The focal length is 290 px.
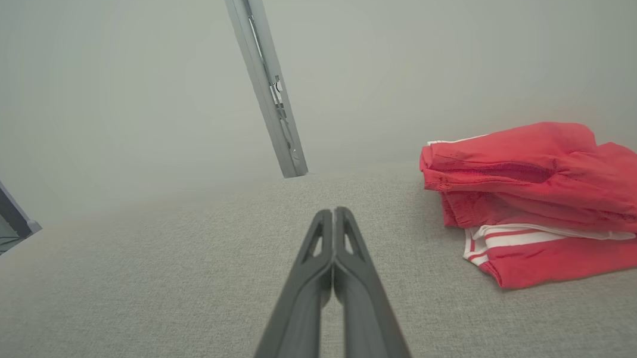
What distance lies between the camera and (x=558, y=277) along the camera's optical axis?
0.201m

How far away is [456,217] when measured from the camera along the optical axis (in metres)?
0.250

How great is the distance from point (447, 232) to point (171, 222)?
1.249 ft

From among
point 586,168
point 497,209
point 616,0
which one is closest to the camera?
point 586,168

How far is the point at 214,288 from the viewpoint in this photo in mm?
283

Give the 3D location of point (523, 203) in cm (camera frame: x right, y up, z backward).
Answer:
(16.2, -1.9, -22.4)

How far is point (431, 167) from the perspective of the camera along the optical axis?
0.249 metres

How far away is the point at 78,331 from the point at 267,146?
58.0cm

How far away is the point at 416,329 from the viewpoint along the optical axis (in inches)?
7.82

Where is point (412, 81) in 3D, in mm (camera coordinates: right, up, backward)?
(215, 223, -671)

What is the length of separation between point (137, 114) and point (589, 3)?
1.056 metres

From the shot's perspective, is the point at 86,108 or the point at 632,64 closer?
the point at 632,64

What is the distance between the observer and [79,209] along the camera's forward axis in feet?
3.182

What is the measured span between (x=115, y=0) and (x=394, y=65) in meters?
0.648

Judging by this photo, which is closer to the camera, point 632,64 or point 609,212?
point 609,212

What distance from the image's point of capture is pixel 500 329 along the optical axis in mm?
185

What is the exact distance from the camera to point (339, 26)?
64.8 cm

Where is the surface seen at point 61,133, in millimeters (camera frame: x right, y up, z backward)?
(-732, 131, -849)

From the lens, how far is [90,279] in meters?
0.348

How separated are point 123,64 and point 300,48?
0.442 metres

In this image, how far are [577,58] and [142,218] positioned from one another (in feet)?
2.948

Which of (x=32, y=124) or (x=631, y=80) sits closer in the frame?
(x=631, y=80)

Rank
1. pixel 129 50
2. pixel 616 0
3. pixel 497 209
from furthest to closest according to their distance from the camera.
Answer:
pixel 129 50 → pixel 616 0 → pixel 497 209
